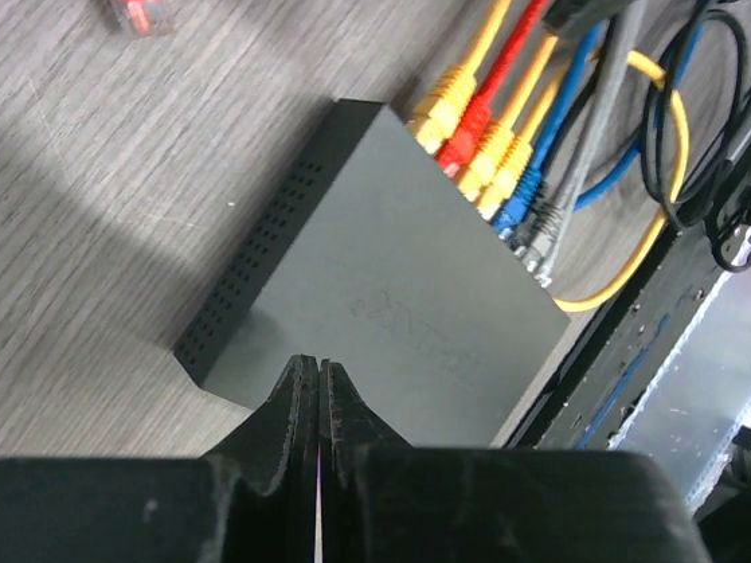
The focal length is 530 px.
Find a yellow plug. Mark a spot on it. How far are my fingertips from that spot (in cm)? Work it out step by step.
Where the fingertips would meet: pixel (315, 367), depth ≈ 14.9 cm
Yellow plug: pixel (435, 118), depth ≈ 17.4 cm
Forward = object depth - fingertip depth = 17.4 - 14.9 = 2.5 cm
Right of the fingertips ≈ 3.9 cm
Down from the fingertips ≈ -7.9 cm
Distance = sqrt(forward^2 + right^2 + down^2) = sqrt(2.5^2 + 3.9^2 + (-7.9)^2) = 9.2 cm
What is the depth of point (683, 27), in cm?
27.1
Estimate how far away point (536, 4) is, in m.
0.190
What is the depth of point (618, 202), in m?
0.308
